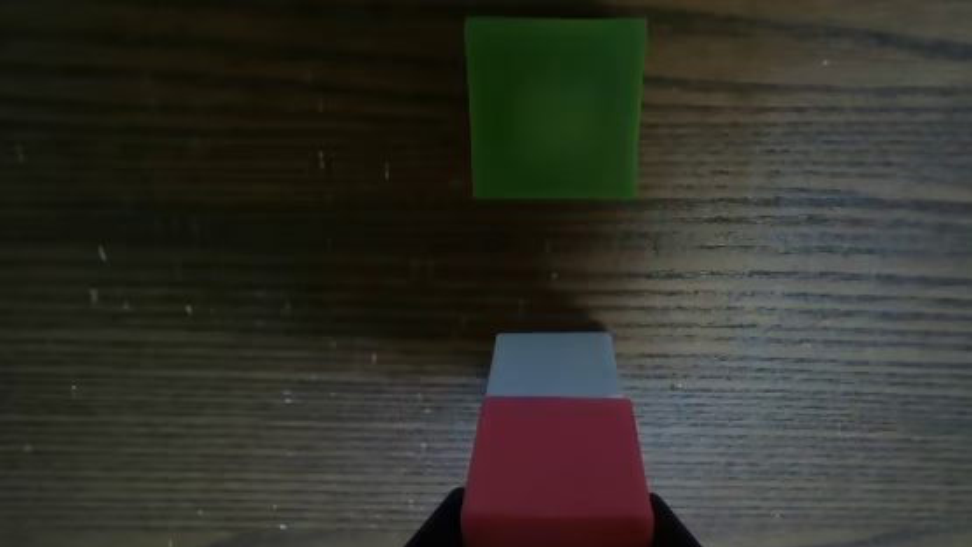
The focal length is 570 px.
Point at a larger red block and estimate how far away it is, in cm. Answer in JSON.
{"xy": [557, 516], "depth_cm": 7.5}
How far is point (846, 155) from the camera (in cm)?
11.3
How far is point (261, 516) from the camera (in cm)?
15.0
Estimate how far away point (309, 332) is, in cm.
12.8
